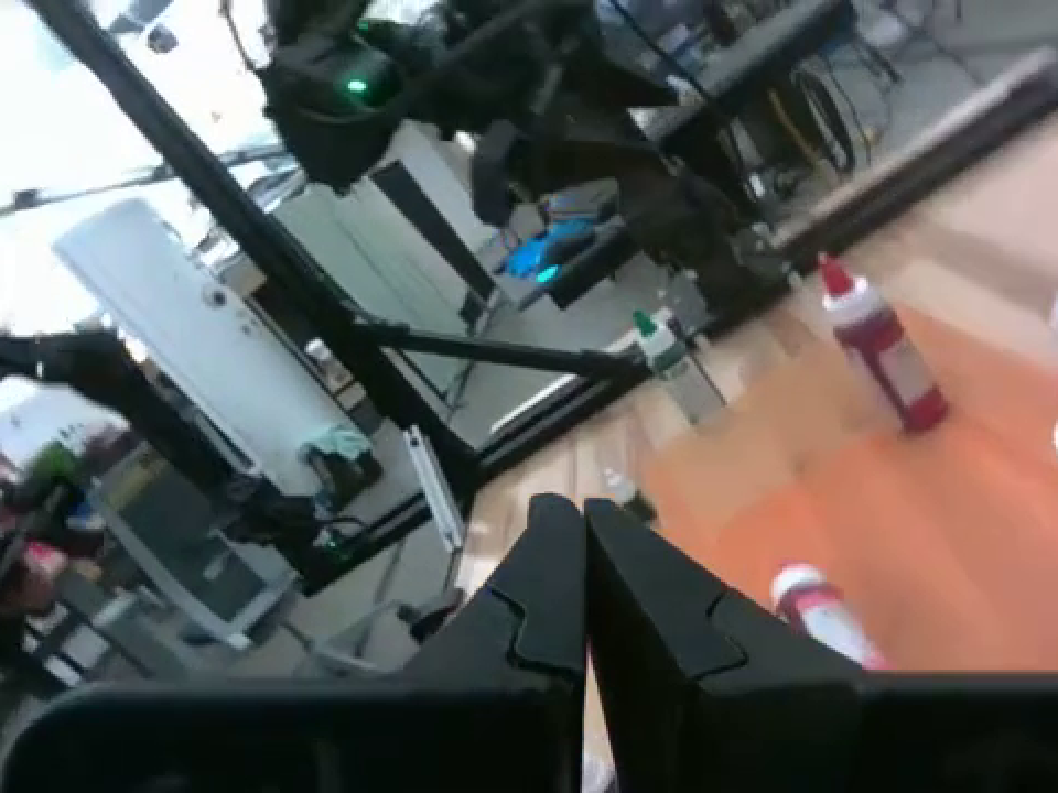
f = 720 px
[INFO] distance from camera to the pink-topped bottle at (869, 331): 389 mm.
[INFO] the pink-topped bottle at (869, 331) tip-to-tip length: 121 mm.
